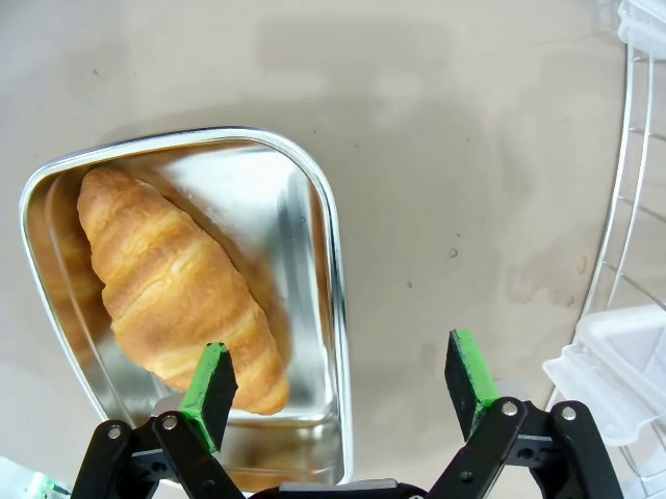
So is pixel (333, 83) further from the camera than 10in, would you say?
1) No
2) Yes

1

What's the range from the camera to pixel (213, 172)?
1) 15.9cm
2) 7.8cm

1

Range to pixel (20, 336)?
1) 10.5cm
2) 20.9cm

2

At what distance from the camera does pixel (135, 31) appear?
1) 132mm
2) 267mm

1

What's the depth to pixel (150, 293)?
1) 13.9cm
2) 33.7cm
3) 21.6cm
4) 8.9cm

1

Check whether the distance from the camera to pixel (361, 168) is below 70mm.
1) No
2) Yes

1

